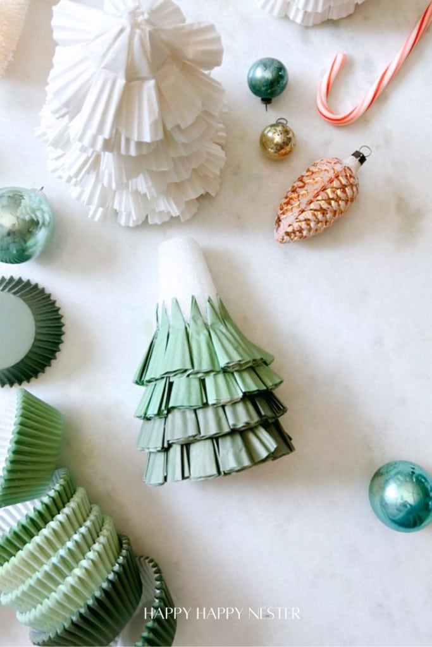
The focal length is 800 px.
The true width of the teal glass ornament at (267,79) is 2.5 cm.
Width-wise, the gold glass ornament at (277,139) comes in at 2.3 cm.
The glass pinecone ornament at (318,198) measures 3.6 cm across.
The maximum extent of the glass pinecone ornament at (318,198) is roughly 7.6 cm.
